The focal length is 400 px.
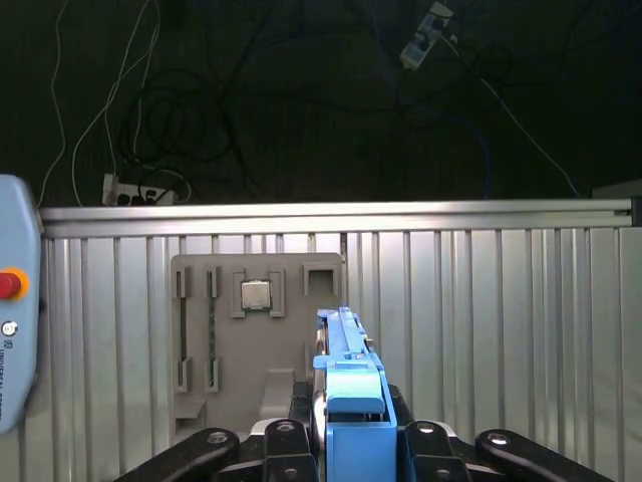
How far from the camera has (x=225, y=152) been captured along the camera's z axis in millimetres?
1328

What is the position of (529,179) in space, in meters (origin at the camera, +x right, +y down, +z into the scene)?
(0.732, -0.236, 1.387)

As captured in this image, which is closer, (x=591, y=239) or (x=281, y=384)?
(x=281, y=384)

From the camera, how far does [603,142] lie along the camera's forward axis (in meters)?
1.398

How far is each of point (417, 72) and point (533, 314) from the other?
1084 millimetres

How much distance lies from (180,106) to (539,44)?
1263 millimetres

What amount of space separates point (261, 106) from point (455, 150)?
683 millimetres

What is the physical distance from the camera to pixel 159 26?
131.6cm

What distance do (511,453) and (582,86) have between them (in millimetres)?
1678

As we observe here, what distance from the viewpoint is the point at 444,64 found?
135.8 cm

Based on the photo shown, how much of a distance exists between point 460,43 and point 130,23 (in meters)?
1.122

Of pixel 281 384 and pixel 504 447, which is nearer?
pixel 504 447

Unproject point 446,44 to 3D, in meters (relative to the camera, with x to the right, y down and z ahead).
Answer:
(0.433, -0.694, 1.355)

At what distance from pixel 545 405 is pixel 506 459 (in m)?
0.506

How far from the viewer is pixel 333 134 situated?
4.411 ft

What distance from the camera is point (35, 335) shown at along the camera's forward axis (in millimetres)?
451

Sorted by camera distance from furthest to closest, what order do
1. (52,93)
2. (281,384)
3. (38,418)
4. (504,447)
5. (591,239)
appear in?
(52,93) > (591,239) > (38,418) > (281,384) > (504,447)

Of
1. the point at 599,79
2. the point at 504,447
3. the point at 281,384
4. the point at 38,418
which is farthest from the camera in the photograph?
the point at 599,79

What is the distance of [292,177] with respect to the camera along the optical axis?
4.394 ft

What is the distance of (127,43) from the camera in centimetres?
131.3

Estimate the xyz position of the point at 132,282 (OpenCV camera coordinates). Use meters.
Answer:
(-0.233, 0.045, 0.488)

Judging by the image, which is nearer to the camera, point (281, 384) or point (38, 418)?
point (281, 384)

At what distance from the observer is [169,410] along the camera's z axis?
1.608 feet
